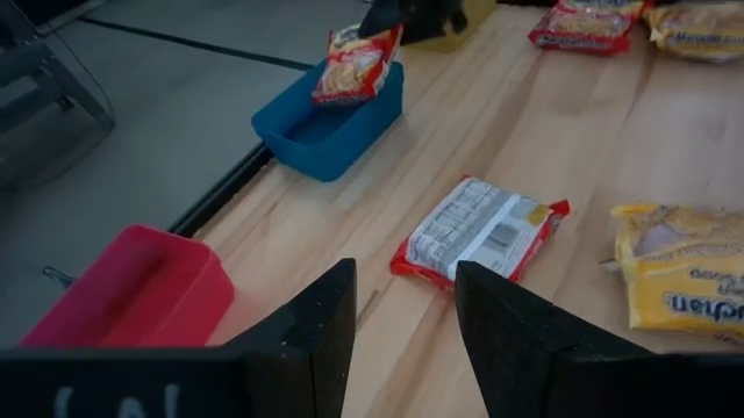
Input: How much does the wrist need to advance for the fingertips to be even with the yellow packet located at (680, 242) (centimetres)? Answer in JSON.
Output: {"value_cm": 17.7}
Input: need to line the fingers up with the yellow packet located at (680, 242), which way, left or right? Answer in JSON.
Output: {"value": "right"}
